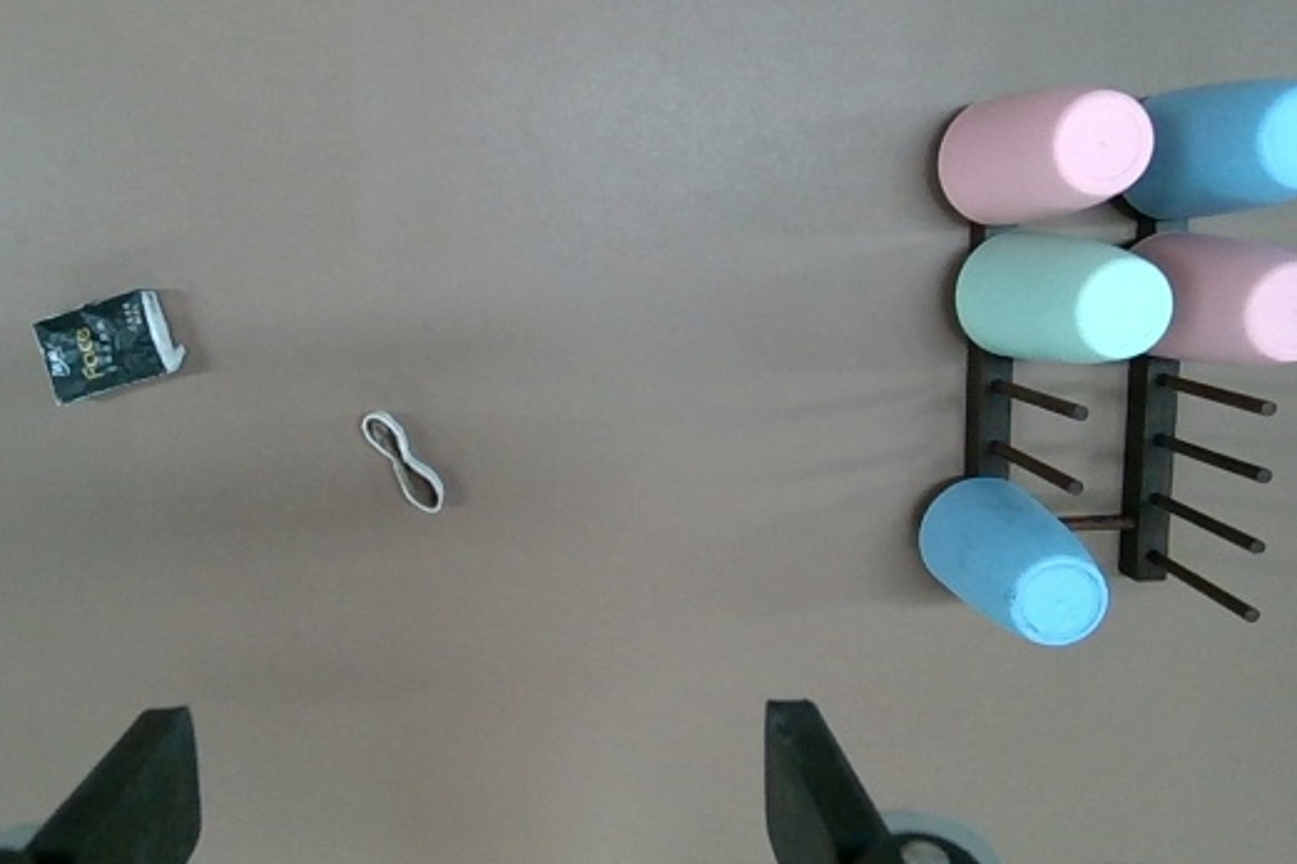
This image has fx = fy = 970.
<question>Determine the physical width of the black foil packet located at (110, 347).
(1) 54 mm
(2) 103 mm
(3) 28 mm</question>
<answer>1</answer>
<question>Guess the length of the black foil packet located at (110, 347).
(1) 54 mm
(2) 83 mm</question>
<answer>2</answer>
